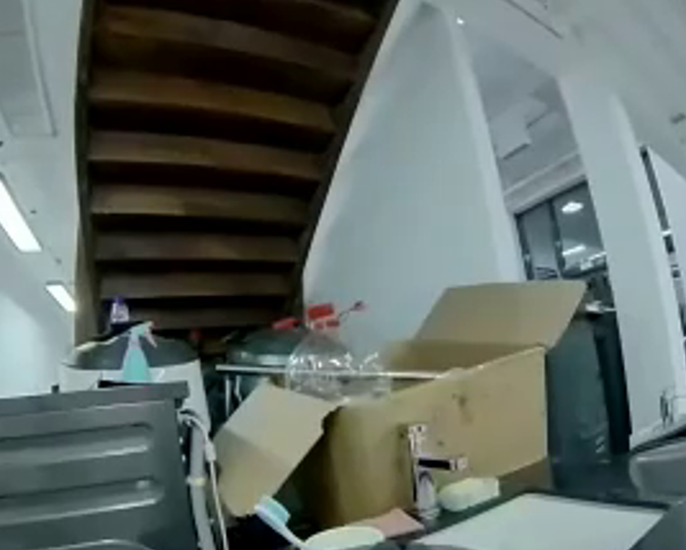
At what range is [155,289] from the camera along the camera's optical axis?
82.85 inches

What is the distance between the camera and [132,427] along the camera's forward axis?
1.949 feet

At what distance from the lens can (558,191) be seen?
18.237 ft

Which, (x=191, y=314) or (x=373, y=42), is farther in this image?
(x=191, y=314)

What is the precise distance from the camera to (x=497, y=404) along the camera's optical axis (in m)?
0.75

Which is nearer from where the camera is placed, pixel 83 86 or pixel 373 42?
pixel 83 86

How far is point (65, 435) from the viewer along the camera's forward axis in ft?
1.79

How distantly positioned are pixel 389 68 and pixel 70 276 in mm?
3620

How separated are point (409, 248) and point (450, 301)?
40.5 centimetres

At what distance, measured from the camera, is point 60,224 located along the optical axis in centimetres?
301.3

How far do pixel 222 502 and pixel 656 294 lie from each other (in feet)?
5.92

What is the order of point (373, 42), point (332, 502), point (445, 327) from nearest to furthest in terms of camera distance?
1. point (332, 502)
2. point (445, 327)
3. point (373, 42)

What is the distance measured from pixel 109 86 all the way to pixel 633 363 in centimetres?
254.9

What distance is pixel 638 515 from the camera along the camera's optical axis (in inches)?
15.27

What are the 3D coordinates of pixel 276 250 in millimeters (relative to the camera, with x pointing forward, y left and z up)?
(2282, 385, 145)

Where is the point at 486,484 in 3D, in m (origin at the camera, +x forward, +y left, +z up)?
(0.612, -0.264, -0.383)

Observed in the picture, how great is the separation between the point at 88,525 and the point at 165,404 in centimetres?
24.6

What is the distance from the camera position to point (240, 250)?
218.5cm

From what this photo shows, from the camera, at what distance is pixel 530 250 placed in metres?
6.23

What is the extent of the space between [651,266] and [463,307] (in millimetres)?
990

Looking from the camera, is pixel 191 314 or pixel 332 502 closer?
pixel 332 502

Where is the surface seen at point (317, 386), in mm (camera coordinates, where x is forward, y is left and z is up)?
(773, 56, -227)

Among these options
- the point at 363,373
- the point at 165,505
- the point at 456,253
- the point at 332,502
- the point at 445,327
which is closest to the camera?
the point at 165,505
